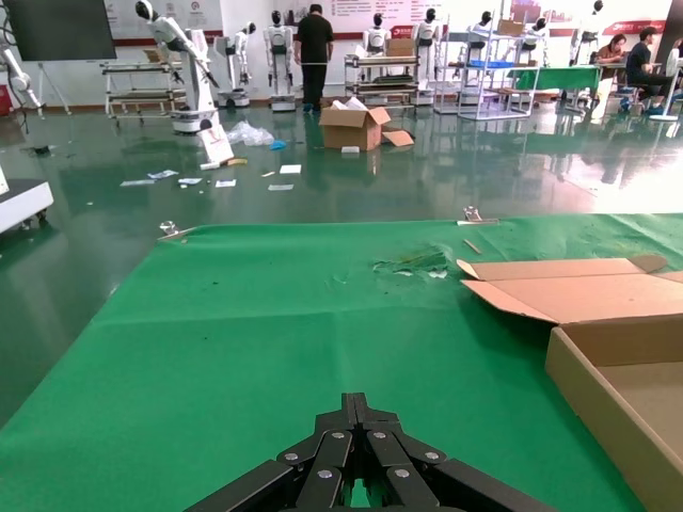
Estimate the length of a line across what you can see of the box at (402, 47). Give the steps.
Actual span ≈ 32.6 cm
Endpoints: (387, 47), (414, 47)
Span in pixels = 414 - 387 = 27 px
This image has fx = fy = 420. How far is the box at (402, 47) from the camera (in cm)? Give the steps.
Depth = focal length · actual span / span in pixels = 420 · 32.6 / 27 = 507.1 cm
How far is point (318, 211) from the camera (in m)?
2.807
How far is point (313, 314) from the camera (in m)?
0.508
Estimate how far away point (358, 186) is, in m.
3.219
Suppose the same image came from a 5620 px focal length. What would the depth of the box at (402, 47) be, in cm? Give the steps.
Depth = focal length · actual span / span in pixels = 5620 · 32.6 / 27 = 6785.6 cm
